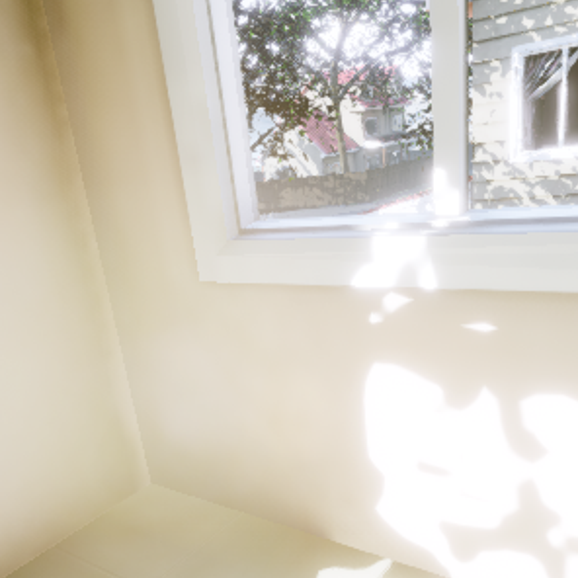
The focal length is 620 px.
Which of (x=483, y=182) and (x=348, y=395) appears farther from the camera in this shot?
(x=483, y=182)

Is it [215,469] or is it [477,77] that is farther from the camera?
[477,77]

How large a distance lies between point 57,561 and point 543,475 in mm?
1283

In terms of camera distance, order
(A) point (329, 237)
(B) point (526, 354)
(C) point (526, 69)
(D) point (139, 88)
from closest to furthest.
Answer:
(B) point (526, 354), (A) point (329, 237), (D) point (139, 88), (C) point (526, 69)

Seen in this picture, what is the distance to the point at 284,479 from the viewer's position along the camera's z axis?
64.6 inches

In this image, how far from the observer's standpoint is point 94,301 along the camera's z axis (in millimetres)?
1830

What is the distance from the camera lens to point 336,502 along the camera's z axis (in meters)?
1.55

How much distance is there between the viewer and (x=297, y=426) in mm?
1565

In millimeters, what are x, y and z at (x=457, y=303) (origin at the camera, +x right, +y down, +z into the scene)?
(324, 39, 1250)

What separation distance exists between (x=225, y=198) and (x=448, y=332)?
0.62 meters

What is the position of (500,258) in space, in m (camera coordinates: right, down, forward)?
(0.38, -0.04, 1.18)

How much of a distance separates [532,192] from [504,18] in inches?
85.7

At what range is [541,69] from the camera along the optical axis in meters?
8.91

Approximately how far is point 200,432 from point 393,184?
4954cm

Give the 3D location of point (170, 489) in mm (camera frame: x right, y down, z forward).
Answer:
(-391, 661, 1952)

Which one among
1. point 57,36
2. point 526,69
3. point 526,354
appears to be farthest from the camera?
point 526,69

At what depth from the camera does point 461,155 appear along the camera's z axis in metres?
1.24

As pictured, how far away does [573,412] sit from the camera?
1.17 metres

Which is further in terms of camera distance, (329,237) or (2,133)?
(2,133)

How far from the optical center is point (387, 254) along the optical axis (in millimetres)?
1304

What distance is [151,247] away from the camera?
1.71m

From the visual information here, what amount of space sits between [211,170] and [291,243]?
0.87ft

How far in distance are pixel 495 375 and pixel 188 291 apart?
2.67ft
